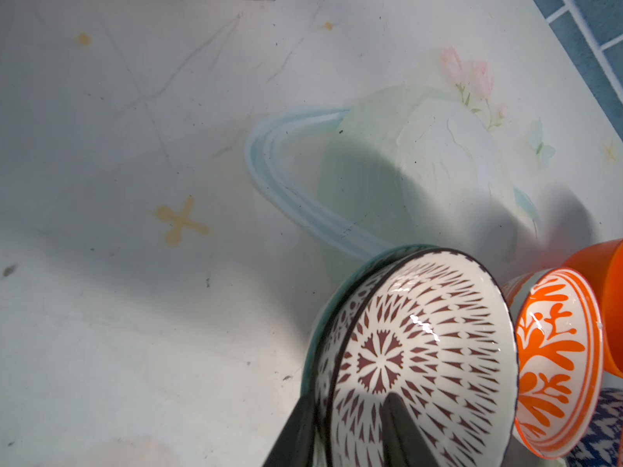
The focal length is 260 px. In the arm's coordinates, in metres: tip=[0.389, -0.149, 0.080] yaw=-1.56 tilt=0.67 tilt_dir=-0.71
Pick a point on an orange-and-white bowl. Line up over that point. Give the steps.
Orange-and-white bowl: pixel (550, 299)
Going straight down, the gripper lands at: (296, 342)
Gap right in the image: about 0.182 m
Gap up in the image: about 0.017 m
Image right, in the arm's axes = (cos(yaw), sin(yaw)) = (cos(-1.56), sin(-1.56)) = (0.011, -1.000)
Image up, in the arm's axes = (-sin(yaw), cos(yaw)) = (1.000, 0.011)
Move = gap right * image right + gap up * image up = 0.182 * (0.011, -1.000) + 0.017 * (1.000, 0.011) = (0.019, -0.182) m
Target = tip + move = (0.389, -0.149) + (0.019, -0.182) = (0.408, -0.331) m
Length of the move = sqrt(0.019^2 + (-0.182)^2) = 0.183 m
Already lined up (within 0.02 m)? 0.183 >= 0.02, so no
